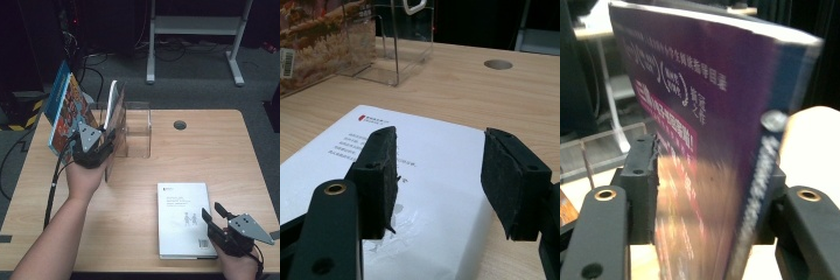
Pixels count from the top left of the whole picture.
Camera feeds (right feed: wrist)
point 637,117 depth value: 199.7 cm
viewer distance to point 804,132: 52.8 cm
point 606,152 depth from viewpoint: 30.2 cm
more distant: point 604,193 or point 821,135: Point 821,135
distance from camera to point 825,171: 42.5 cm
depth of point 831,66: 142.4 cm
point 804,132 distance from point 831,66: 108.0 cm
true distance point 825,171 to point 606,152: 33.7 cm
